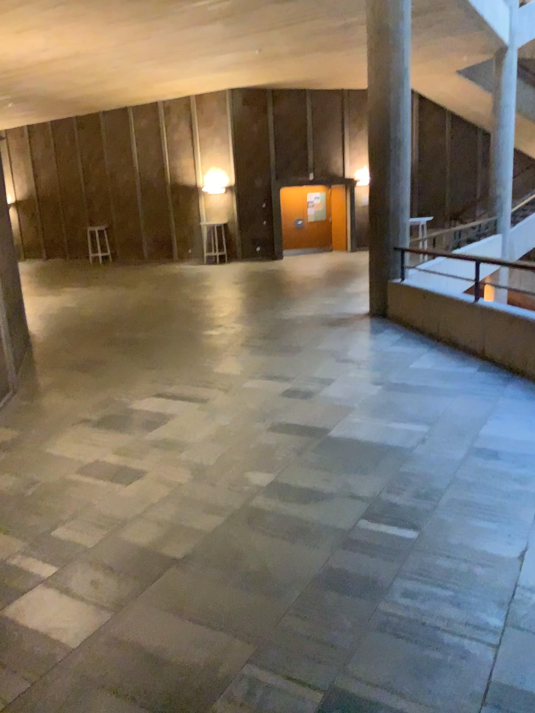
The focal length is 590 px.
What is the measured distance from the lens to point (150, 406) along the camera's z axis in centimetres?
479

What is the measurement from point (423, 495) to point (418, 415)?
1241 mm

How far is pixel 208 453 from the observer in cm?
384

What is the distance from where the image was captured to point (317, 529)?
2887 millimetres

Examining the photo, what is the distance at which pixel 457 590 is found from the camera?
239cm

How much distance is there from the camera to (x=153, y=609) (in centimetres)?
238

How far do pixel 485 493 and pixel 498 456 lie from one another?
0.50m

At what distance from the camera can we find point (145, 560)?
2.72 metres

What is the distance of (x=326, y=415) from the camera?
4.43m

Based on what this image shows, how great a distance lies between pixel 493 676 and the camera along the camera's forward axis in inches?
77.2

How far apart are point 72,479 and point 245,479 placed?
1057 mm

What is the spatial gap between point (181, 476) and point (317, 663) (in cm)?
167

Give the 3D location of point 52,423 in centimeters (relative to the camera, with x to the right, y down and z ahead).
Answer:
(-164, 58, 456)

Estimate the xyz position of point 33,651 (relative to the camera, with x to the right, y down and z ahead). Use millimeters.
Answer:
(-851, 1108, 2162)

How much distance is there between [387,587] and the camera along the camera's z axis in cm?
243

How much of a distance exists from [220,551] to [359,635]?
807mm

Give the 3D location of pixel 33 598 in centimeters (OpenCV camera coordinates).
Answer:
(-97, 105, 247)

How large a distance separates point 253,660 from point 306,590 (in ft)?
1.40
